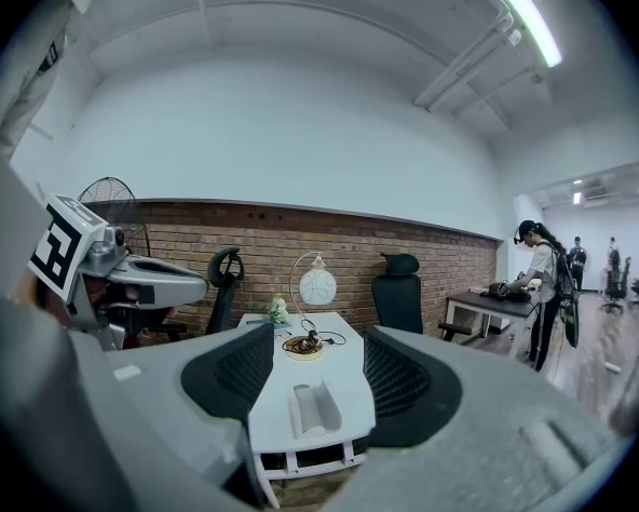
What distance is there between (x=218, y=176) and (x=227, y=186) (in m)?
0.088

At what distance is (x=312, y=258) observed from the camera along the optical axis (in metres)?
1.091

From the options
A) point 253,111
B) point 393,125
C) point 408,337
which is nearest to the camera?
point 408,337

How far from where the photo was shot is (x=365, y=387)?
16.40 inches

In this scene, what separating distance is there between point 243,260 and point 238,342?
102.2 centimetres

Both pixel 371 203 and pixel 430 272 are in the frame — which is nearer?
pixel 371 203

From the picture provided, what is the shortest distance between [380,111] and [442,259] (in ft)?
4.867

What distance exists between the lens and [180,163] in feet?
2.454

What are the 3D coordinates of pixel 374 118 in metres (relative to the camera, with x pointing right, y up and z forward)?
(0.449, 1.124, 1.052)

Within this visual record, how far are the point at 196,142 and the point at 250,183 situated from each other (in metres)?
0.497

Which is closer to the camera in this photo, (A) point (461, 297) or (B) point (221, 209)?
(B) point (221, 209)

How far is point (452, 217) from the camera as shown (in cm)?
125.9

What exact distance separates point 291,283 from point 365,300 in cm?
56.0

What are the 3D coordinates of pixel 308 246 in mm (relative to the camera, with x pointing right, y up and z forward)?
(-76, 61, 1081)

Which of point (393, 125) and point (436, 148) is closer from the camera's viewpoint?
point (393, 125)

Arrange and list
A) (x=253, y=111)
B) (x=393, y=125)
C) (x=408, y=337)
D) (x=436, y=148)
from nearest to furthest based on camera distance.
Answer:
(x=408, y=337) < (x=253, y=111) < (x=393, y=125) < (x=436, y=148)

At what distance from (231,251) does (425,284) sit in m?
1.537

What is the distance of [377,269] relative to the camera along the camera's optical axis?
1.205 m

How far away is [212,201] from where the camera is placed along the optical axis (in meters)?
0.846

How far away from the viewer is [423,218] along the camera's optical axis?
3.804 feet

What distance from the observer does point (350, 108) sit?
1.001 metres

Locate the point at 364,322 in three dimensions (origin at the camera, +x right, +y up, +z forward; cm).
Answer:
(34.1, -51.0, 118.6)

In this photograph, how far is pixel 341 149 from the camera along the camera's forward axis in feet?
3.241
